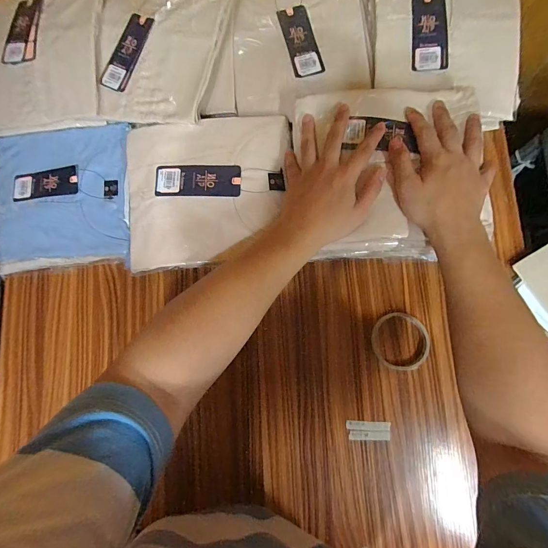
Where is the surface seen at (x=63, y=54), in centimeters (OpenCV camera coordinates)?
(-32.2, -33.5, 47.3)

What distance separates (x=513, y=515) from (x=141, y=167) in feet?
1.764

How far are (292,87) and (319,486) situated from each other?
0.597 metres

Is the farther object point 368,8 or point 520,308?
point 368,8

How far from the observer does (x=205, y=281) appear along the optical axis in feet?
1.134

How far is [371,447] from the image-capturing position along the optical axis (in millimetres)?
499

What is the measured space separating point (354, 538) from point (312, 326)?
0.303 m

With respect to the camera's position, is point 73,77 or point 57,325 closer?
point 73,77

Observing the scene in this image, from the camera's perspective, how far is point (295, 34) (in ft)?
1.610

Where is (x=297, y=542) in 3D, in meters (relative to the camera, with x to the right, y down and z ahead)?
(0.023, 0.289, 0.357)

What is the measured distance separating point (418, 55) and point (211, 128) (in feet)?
1.067

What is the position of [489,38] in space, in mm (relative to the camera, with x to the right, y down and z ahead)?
(309, -340, 486)

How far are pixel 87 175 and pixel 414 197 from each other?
1.545ft

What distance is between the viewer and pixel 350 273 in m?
0.539

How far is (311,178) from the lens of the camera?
0.413m

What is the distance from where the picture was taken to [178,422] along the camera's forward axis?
0.938 ft

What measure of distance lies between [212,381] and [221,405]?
0.225 meters

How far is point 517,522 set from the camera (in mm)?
254

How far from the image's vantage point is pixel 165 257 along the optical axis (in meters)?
0.449

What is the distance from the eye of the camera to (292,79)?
0.488m

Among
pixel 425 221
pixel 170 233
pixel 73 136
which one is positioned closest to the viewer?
pixel 425 221

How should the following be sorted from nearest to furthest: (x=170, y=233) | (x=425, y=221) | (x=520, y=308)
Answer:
(x=520, y=308) → (x=425, y=221) → (x=170, y=233)

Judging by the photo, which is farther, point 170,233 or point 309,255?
point 170,233
